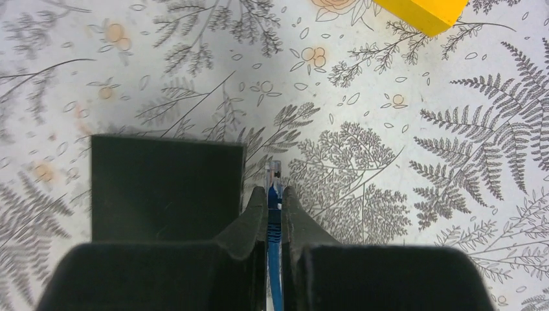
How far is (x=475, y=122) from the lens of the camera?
0.201 m

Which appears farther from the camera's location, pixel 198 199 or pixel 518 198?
pixel 518 198

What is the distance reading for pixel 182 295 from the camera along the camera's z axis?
0.031 metres

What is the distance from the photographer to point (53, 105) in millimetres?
201

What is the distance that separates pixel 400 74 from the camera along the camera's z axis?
0.197 meters

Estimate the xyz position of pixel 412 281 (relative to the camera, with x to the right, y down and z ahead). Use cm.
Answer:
(1.5, 1.4, 3.1)

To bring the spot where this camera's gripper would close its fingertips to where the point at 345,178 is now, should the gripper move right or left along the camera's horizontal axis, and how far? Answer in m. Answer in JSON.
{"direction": "right", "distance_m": 0.051}

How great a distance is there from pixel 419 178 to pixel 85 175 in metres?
0.249

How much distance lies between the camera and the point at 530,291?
0.218m

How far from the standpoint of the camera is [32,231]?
213 mm

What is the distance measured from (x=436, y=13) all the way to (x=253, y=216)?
0.167 meters

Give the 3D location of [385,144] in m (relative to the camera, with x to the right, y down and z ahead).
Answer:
(0.079, -0.010, 0.204)

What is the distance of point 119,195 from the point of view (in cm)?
18.6

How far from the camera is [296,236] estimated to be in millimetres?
82

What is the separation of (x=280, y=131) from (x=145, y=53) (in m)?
0.110

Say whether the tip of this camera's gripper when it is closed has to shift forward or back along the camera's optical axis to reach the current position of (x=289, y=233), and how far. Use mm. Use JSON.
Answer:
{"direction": "back", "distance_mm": 63}

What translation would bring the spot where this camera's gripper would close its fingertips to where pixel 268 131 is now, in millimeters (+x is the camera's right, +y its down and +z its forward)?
(-5, -38, 54)

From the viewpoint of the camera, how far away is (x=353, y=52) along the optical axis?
0.196 meters

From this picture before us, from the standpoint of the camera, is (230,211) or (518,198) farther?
(518,198)

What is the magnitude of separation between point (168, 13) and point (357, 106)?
148mm

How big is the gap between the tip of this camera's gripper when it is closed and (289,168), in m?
0.059

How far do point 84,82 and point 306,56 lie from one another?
6.31 inches

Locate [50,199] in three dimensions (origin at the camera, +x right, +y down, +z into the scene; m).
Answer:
(-0.172, 0.031, 0.210)

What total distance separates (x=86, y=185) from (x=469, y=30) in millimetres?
299
